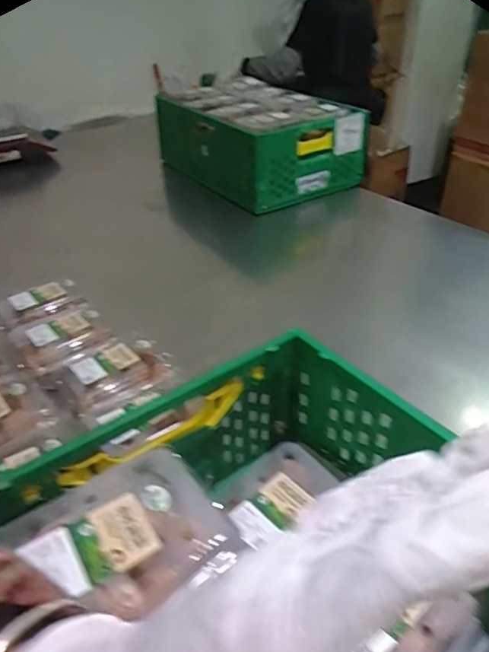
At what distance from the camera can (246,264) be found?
1480mm

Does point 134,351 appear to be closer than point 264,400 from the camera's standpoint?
No

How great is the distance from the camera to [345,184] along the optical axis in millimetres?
1457

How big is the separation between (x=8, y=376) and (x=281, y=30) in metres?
1.72

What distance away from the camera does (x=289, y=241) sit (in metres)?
1.46

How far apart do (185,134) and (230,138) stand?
0.21m

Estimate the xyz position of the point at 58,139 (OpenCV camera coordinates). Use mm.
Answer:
(-659, -662, 1788)

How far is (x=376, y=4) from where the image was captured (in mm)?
2317

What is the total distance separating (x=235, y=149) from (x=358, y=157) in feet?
1.23

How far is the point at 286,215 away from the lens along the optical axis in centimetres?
140.5

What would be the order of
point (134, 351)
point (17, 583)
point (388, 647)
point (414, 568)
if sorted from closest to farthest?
point (414, 568), point (17, 583), point (388, 647), point (134, 351)

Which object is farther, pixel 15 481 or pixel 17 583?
pixel 15 481

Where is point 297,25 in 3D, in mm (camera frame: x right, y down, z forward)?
(200, -1128, 1890)

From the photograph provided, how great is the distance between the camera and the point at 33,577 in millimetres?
220

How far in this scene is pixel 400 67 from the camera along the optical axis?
96.57 inches

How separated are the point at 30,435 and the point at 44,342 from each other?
18.1 centimetres

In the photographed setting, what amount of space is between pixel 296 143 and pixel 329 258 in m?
0.38

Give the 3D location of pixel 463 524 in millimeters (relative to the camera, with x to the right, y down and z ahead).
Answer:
(52, 47, 121)

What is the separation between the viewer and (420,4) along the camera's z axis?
2.26 meters

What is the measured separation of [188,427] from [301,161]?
0.96 meters

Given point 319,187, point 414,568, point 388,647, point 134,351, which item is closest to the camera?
point 414,568

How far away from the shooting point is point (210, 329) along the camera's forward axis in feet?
5.18
